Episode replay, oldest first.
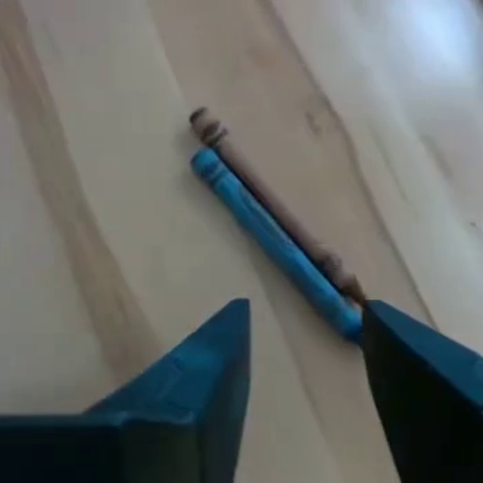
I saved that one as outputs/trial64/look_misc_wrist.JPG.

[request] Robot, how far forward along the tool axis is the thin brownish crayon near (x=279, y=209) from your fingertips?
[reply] The along-axis distance from the fingertips to the thin brownish crayon near (x=279, y=209) works out to 59 mm.
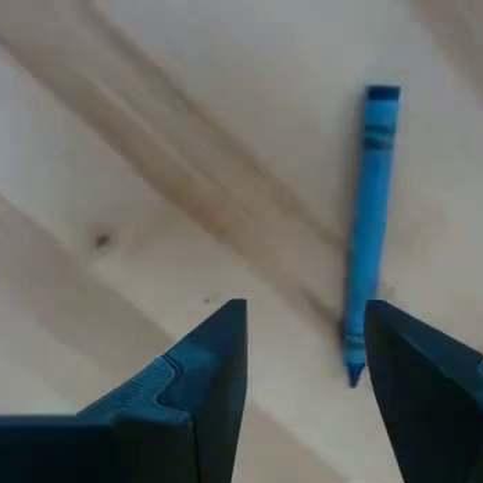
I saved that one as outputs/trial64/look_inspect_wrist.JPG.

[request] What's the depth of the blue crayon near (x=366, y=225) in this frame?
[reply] The distance between the lens and the blue crayon near (x=366, y=225) is 130 mm.
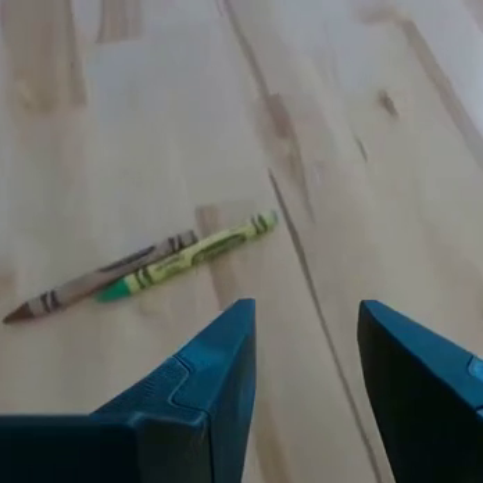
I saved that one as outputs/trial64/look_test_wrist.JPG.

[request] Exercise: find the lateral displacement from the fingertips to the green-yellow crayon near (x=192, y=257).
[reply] The left/right displacement of the green-yellow crayon near (x=192, y=257) relative to the tool tip is 52 mm left.
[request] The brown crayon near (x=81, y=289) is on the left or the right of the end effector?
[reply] Compared with the jaws, the brown crayon near (x=81, y=289) is off to the left.
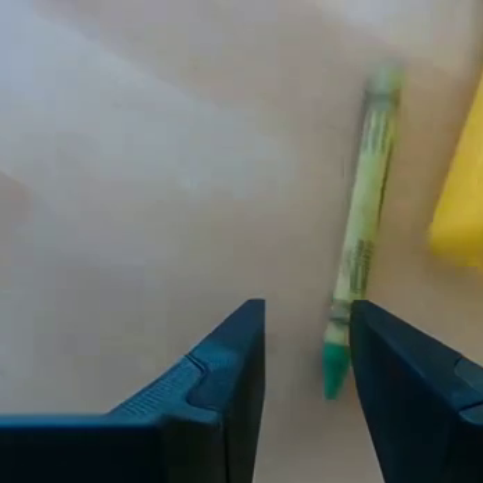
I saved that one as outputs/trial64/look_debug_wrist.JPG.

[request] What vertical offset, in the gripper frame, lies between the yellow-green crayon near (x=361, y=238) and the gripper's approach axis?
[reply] From the hand camera's perspective, the yellow-green crayon near (x=361, y=238) is offset from the gripper centerline by 13 mm up.
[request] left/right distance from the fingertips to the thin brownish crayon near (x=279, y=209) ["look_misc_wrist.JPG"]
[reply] The TCP must translate sideways to align with the thin brownish crayon near (x=279, y=209), by 10 mm left.
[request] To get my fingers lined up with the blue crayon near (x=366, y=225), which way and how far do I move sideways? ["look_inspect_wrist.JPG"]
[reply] The side offset from the fingertips to the blue crayon near (x=366, y=225) works out to 15 mm right.
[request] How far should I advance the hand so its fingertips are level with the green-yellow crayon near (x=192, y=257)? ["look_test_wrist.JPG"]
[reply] Projected onto the approach axis, the distance from the fingertips to the green-yellow crayon near (x=192, y=257) comes to 108 mm.
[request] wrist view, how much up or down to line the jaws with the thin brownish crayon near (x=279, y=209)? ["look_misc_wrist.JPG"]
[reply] In the wrist camera image, the vertical offset of the thin brownish crayon near (x=279, y=209) from the gripper's pointing line is 13 mm up.
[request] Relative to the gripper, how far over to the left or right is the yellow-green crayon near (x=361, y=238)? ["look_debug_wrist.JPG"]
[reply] Seen from the wrist camera, the yellow-green crayon near (x=361, y=238) is offset from the fingertips by 14 mm right.
